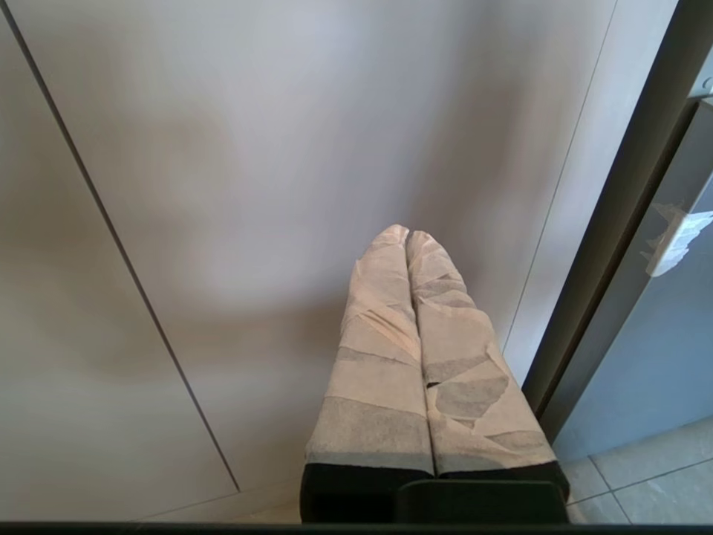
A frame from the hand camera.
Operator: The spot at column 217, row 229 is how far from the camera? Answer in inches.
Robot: Roughly 17.6 inches.
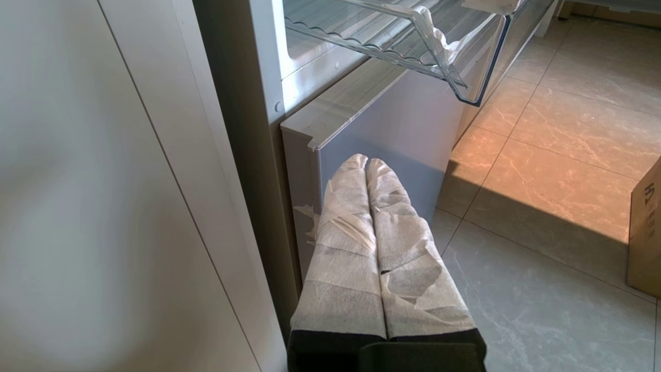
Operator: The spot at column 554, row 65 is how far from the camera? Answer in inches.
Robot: Roughly 80.9 inches.
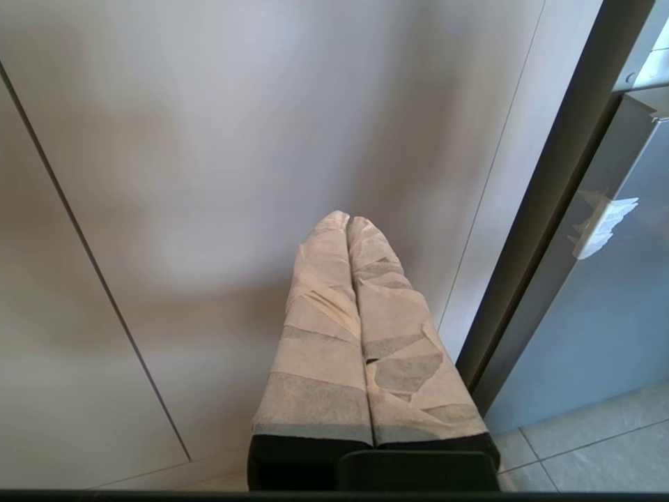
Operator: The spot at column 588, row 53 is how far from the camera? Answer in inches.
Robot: Roughly 19.9 inches.
